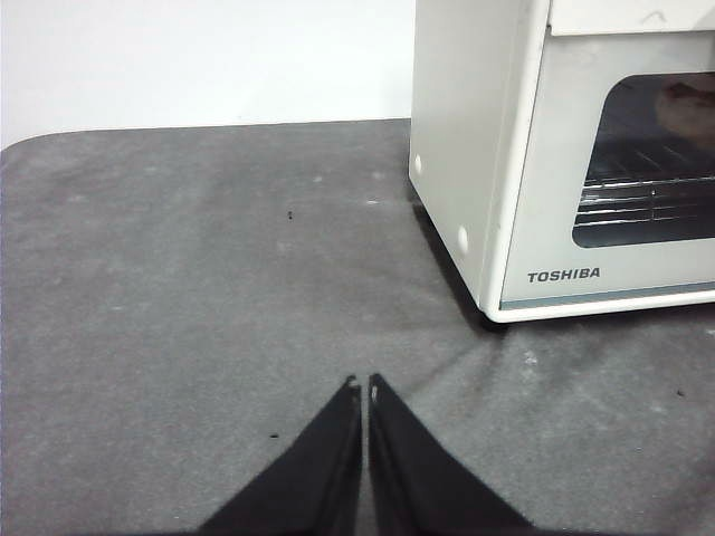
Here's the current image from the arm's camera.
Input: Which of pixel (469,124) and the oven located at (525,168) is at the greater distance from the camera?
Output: pixel (469,124)
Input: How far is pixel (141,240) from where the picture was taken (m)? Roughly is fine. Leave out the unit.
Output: 0.41
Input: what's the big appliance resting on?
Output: The white toaster oven is on the dark grey surface.
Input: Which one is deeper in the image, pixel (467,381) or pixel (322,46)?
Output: pixel (322,46)
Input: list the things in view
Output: white toaster oven, dark grey surface, gripper fingers
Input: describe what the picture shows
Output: A white Toshiba toaster oven stands at the right of a mostly bare, speckled dark grey surface, with dark gripper fingers at the bottom and a white background behind.
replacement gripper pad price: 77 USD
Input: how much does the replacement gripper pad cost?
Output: 77 USD
